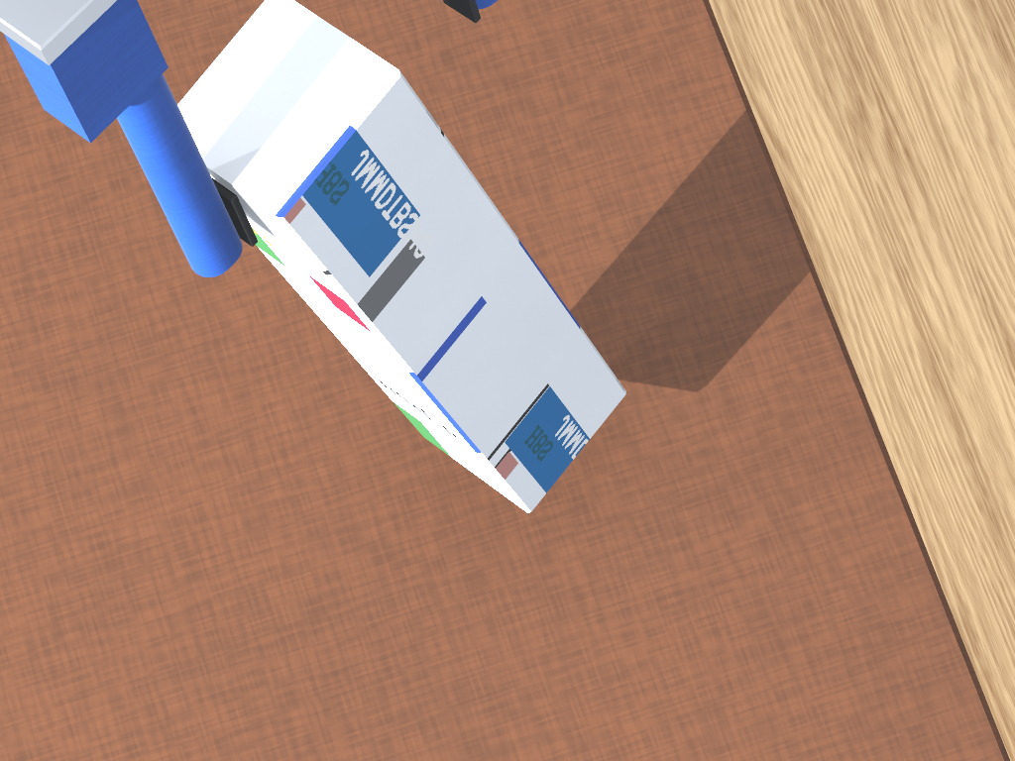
[INFO] direct distance pixel x=501, y=400–the box at x=399, y=249: 85 millimetres
[INFO] the box at x=399, y=249 depth from viewpoint: 771 millimetres
[INFO] pixel x=206, y=200 camera range: 730 millimetres
[INFO] distance from camera to pixel x=914, y=758: 896 millimetres
[INFO] z offset pixel x=501, y=400 from pixel x=327, y=131: 113 millimetres
[INFO] pixel x=374, y=472 depth value: 922 millimetres
